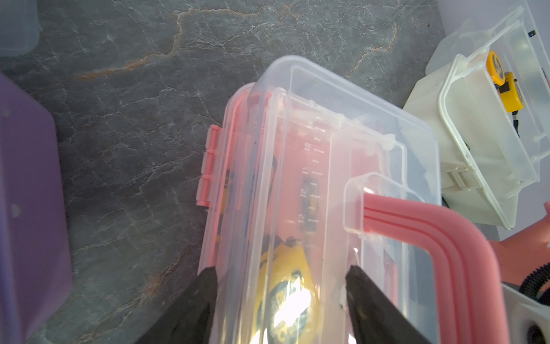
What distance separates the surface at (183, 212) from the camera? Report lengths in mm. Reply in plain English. The distance from the camera to the surface at (183, 212) is 175 mm.
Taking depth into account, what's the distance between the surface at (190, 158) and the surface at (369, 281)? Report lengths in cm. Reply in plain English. From the surface at (190, 158) to the surface at (369, 281) it is 16.7 cm.
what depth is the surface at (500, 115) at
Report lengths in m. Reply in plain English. From the lens, the surface at (500, 115) is about 0.310 m away.
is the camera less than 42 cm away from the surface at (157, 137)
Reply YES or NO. YES
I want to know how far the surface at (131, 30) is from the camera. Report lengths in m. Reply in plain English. From the viewpoint of this photo, the surface at (131, 30) is 0.175 m away.
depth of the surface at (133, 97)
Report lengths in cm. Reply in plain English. Looking through the camera, the surface at (133, 97) is about 16.9 cm away.
